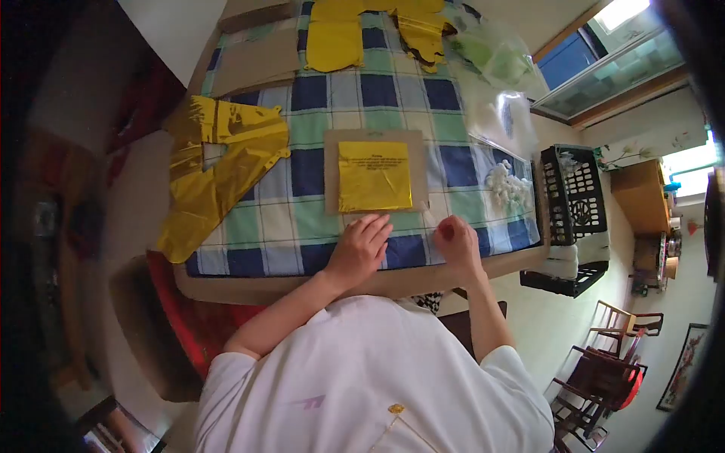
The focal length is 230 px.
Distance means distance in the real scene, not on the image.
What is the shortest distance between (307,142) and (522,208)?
505 mm

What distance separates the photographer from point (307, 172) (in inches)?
15.87

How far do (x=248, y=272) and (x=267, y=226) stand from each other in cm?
9.1

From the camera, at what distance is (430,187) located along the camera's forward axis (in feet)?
1.430

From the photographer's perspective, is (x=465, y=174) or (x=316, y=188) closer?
(x=316, y=188)

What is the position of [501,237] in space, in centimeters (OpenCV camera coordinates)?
(29.2, 2.8, 44.9)

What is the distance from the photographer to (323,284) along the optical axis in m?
0.353

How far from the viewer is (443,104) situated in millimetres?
449

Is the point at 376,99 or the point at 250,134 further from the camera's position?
the point at 376,99

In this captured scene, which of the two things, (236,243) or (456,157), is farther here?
(456,157)

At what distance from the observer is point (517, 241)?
46.2 centimetres

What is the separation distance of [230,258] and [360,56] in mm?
508

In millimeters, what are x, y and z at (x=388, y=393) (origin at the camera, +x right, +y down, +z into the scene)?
(19, 166, 183)

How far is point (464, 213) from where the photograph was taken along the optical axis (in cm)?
44.0

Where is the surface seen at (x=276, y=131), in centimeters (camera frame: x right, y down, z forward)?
(-17.5, -17.9, 39.3)

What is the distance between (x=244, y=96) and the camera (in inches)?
15.24

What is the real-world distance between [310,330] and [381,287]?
0.184 meters

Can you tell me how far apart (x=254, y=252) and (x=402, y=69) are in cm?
49.8

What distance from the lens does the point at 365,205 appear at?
16.13 inches

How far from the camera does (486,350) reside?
0.346 m

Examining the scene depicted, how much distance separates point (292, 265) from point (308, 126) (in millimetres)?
261
